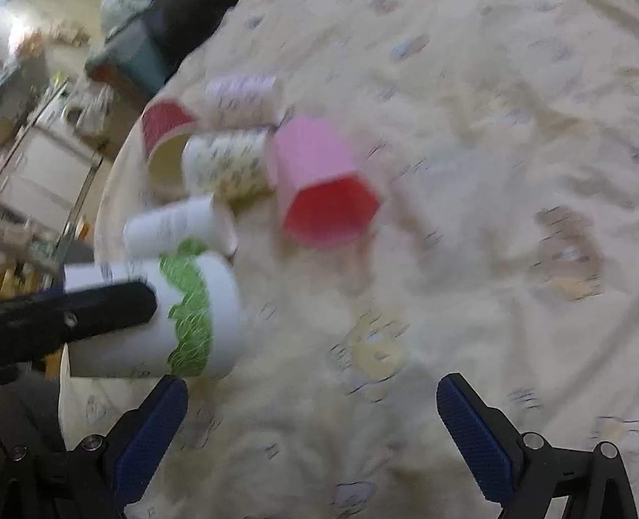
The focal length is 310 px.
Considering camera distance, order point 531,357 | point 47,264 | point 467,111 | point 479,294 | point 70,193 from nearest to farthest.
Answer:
point 531,357
point 479,294
point 467,111
point 47,264
point 70,193

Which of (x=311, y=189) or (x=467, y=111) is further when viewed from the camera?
(x=467, y=111)

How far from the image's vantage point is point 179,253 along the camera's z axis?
224 mm

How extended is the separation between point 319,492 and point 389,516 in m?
0.045

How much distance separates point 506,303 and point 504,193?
82 mm

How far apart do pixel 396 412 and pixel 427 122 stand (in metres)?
0.226

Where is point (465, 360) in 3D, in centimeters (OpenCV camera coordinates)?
(8.1, 5.4, 15.0)

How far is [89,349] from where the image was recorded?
96 mm

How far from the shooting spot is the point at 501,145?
20.3 centimetres

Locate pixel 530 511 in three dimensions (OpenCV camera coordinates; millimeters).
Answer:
(45, 51, 36)

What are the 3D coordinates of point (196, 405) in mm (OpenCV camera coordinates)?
(-90, 105, 194)

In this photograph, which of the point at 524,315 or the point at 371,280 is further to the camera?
the point at 371,280

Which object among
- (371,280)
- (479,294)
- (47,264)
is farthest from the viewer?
(47,264)

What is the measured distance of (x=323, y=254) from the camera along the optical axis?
8.78 inches

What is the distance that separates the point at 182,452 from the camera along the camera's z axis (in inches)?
7.12

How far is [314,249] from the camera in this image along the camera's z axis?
8.91 inches

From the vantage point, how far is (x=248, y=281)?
234mm

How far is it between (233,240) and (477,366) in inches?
8.18

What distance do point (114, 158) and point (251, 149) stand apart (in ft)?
3.462

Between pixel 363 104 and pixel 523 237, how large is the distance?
0.194m

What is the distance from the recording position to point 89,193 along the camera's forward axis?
197.2 cm

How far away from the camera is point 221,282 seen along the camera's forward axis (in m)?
0.141

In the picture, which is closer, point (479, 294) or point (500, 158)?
point (479, 294)
